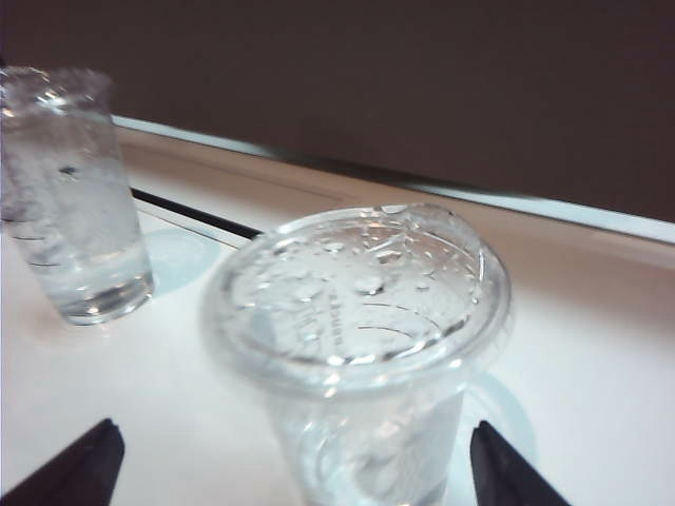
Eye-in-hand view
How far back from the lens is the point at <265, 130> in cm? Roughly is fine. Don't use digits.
Fifty-two centimetres.

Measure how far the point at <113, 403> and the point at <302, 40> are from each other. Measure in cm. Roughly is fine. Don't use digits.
Thirty-three centimetres.

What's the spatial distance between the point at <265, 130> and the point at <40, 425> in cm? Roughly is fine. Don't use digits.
Thirty-six centimetres.

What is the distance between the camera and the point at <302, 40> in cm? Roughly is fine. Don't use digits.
Forty-three centimetres.

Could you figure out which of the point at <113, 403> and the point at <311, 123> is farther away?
The point at <311, 123>.

